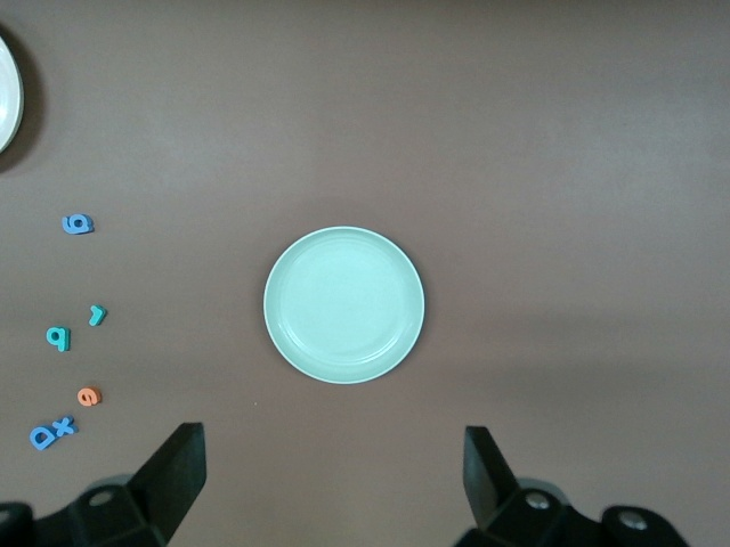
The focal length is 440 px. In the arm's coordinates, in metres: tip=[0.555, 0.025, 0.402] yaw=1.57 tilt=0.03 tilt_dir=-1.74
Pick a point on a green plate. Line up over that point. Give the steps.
Green plate: pixel (343, 304)
Going straight down, the gripper lands at: (366, 287)
Offset right in the image ≈ -0.029 m
Offset up in the image ≈ -0.022 m
Image right, in the arm's axes = (cos(yaw), sin(yaw)) = (cos(1.57), sin(1.57)) = (0.001, 1.000)
Image up, in the arm's axes = (-sin(yaw), cos(yaw)) = (-1.000, 0.001)
Move = offset right × image right + offset up × image up = -0.029 × (0.001, 1.000) + (-0.022) × (-1.000, 0.001) = (0.022, -0.029) m
Goal = tip + move = (0.555, 0.025) + (0.022, -0.029) = (0.577, -0.004) m
Distance to move = √(0.022² + (-0.029)²) = 0.036 m
Already lined up (within 0.02 m)? 0.036 ≥ 0.02, so no
